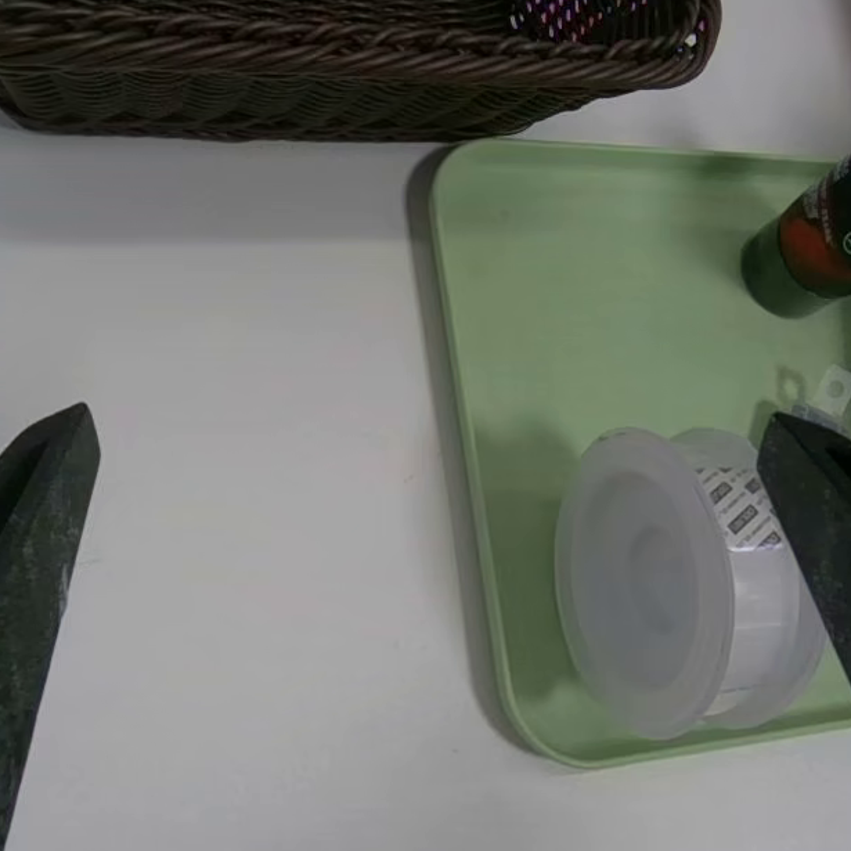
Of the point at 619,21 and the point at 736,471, the point at 736,471 is higher.
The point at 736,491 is 0.097 m above the table.
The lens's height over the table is 0.331 m.
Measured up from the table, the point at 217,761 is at 0.000 m.
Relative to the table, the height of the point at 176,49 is 0.098 m.
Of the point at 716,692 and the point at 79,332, the point at 716,692 is higher.
